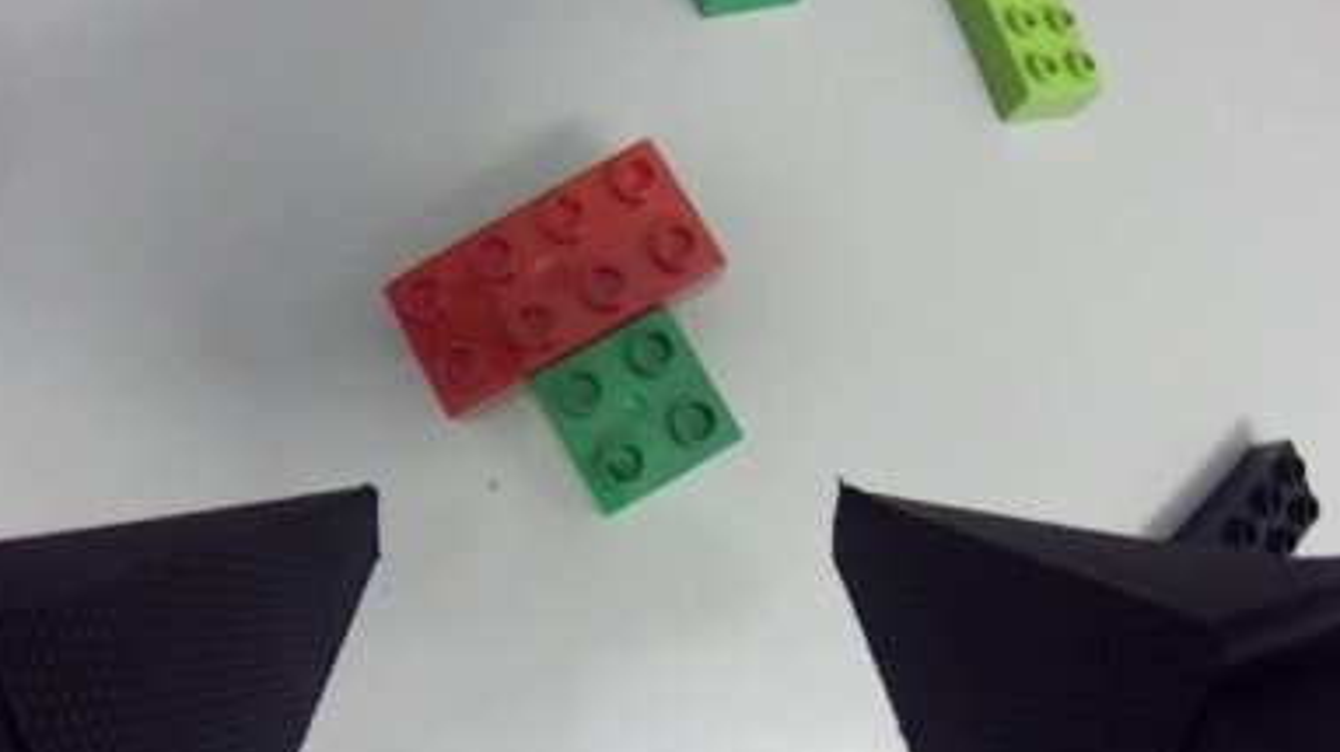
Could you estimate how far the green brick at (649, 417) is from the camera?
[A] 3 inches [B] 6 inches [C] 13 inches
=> B
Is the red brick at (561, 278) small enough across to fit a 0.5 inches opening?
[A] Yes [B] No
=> B
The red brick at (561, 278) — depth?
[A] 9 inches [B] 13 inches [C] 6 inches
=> C
